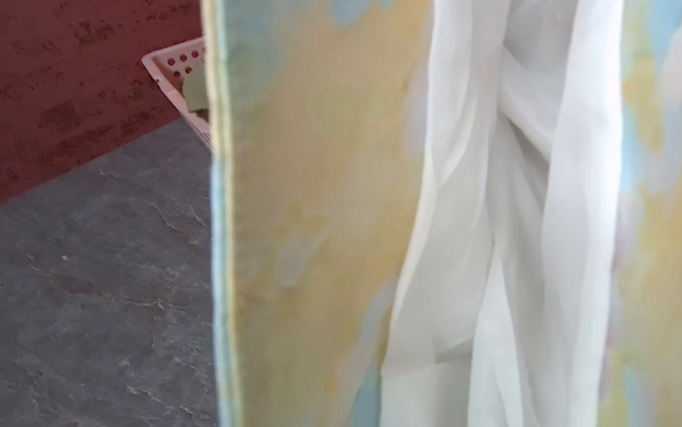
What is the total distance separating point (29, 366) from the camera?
42.0 centimetres

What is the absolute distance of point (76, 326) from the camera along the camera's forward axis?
44.0 cm

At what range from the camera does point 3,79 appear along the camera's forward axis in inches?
24.45

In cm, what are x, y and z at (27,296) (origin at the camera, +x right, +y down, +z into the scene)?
(-26.6, 6.8, 48.6)

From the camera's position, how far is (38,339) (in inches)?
17.33

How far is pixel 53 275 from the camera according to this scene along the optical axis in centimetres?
49.9

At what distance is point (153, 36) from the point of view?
0.692 meters

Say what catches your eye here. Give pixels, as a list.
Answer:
- cloth [508,233]

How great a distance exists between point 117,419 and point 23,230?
11.69 inches

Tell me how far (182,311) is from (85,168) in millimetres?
309

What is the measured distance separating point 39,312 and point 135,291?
80 mm

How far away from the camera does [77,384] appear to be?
0.391 m

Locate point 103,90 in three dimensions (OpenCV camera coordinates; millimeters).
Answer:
(-293, -150, 682)

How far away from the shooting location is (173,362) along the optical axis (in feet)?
1.252

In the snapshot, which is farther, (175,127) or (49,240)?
(175,127)

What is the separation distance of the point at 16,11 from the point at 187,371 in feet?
1.514

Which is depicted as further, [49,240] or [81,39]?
[81,39]
